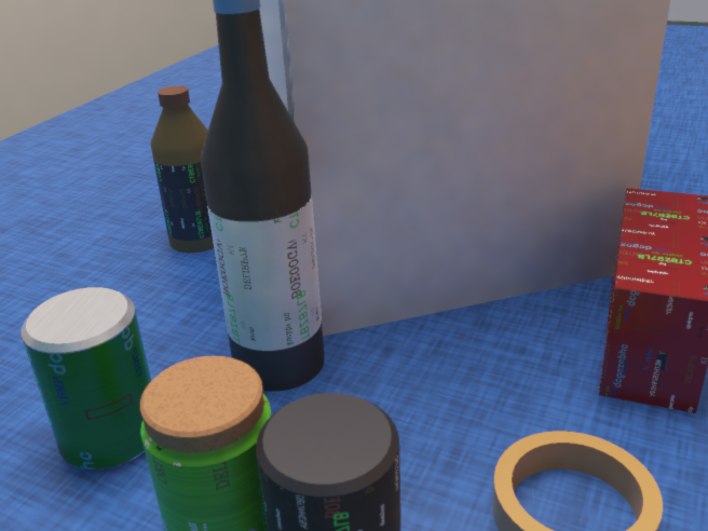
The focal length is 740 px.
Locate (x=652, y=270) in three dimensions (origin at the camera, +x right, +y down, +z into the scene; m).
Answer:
(0.210, 0.003, 0.530)

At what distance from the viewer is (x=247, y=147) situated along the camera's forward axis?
0.48 m

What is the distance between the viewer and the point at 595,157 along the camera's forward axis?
63.3 cm

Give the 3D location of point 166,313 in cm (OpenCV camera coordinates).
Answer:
(-17.4, 4.5, 68.2)

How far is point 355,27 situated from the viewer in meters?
0.52

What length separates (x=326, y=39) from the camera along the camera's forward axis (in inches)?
20.39

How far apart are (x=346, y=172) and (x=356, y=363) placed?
0.16 m

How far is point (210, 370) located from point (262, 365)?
5.86 inches

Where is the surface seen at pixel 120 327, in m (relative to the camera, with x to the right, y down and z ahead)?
(-0.152, 0.040, 0.476)

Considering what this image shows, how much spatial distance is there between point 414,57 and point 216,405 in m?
0.30

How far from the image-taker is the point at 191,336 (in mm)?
650

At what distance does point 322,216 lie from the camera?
1.919 feet

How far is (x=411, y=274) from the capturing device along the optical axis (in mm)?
638

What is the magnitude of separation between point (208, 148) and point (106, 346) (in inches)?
5.82

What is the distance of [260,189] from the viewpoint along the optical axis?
1.617 feet

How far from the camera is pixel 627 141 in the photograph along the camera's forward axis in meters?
0.64
